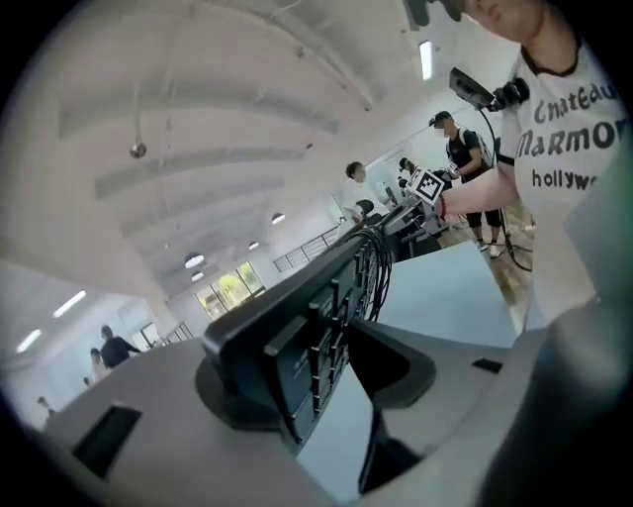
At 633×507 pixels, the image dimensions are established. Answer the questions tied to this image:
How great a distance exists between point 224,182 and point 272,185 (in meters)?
1.902

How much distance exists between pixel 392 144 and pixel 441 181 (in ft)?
14.822

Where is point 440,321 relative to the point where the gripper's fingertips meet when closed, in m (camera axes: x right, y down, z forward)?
(0.402, 0.182, 0.262)

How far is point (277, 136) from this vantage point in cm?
308.9

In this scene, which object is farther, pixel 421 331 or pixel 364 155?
pixel 364 155

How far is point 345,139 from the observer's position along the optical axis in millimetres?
3810

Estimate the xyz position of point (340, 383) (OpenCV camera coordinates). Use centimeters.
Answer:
(8.5, 43.3, 38.0)

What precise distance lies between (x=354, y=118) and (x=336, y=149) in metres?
1.058

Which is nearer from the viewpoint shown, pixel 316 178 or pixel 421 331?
pixel 421 331

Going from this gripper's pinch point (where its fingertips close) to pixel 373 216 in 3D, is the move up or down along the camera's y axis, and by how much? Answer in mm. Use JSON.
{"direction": "up", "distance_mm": 449}

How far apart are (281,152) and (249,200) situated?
2005 millimetres

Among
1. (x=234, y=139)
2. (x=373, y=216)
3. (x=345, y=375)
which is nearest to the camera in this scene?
(x=345, y=375)

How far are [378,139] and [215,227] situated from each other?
230.94 inches

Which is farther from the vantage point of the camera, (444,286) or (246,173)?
(246,173)

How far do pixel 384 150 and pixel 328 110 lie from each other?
185.5cm

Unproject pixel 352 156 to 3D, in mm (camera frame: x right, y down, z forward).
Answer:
(1163, -2810, 4051)

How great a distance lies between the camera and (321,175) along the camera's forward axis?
191.43 inches

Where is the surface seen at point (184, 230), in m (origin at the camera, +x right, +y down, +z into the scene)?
(-3.886, -0.566, 3.621)

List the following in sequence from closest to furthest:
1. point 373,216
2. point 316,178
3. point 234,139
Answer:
point 373,216 → point 234,139 → point 316,178

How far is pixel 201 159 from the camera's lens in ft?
7.782

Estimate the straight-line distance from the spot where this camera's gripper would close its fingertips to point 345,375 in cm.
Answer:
47.8

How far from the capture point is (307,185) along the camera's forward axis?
5336 mm

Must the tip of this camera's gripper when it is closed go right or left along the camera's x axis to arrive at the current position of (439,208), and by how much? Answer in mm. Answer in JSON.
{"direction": "right", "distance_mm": 303}

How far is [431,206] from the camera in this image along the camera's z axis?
287 millimetres

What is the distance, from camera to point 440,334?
33.2 centimetres

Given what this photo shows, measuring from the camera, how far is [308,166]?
481.0 centimetres

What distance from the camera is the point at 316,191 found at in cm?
535.7
